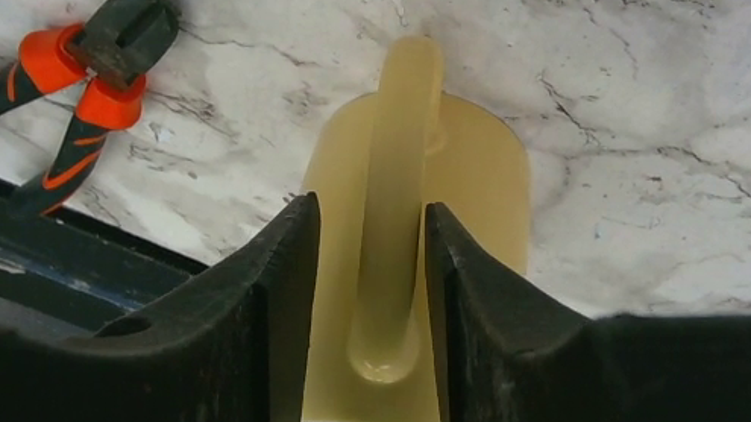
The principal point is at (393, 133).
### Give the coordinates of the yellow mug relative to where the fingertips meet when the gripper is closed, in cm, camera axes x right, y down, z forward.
[0.9, -1.6, -0.4]

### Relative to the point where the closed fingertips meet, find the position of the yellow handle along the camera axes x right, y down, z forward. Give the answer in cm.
[0.4, 2.9, -1.2]

